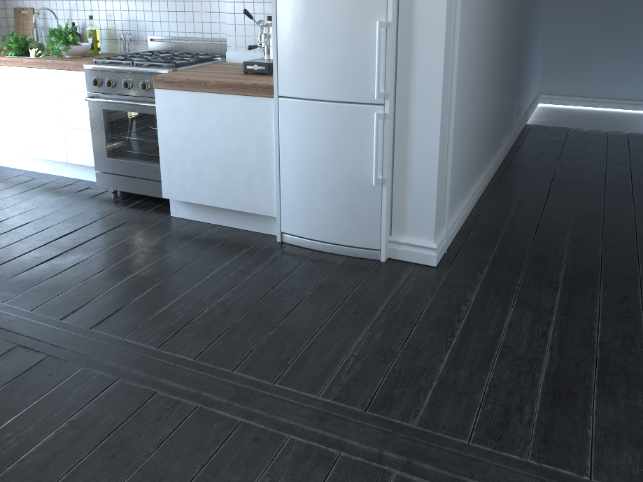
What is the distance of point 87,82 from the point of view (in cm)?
385

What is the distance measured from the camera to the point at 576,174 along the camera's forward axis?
4.59 meters

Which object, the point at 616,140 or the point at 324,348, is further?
the point at 616,140

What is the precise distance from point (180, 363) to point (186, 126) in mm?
1530

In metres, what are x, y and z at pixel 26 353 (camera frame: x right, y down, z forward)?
(-1.15, 0.43, 2.45)

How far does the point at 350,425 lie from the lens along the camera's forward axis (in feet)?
6.81

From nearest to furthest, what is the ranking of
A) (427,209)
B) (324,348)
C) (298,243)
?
(324,348) → (427,209) → (298,243)

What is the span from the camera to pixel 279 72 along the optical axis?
3055 mm

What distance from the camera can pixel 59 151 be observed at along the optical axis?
4.38 metres

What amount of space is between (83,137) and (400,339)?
2.84 meters

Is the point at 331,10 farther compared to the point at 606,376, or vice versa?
the point at 331,10

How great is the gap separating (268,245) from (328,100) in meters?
0.89

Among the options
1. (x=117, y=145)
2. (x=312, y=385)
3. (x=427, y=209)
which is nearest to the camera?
(x=312, y=385)

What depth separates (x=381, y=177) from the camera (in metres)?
3.03

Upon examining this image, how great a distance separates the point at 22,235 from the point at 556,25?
19.6 ft

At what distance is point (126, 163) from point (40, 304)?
140 centimetres

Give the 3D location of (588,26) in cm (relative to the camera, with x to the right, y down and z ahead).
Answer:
(298, -238, 666)

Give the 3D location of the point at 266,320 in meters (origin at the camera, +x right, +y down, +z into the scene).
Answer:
(-0.24, 0.33, 2.67)

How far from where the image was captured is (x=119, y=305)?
2.79m

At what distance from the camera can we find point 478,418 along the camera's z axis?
2124 mm

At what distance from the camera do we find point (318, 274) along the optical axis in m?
3.07

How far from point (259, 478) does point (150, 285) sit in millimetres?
1340
